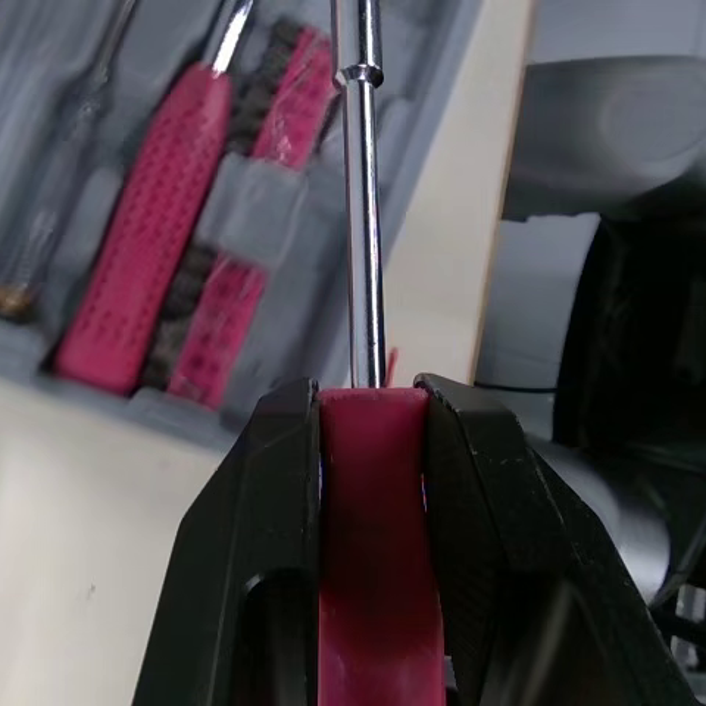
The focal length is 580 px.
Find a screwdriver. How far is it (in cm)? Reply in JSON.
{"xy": [103, 346], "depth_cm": 16.7}
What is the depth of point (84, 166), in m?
0.17
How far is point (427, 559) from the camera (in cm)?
7.9
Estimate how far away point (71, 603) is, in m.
0.18
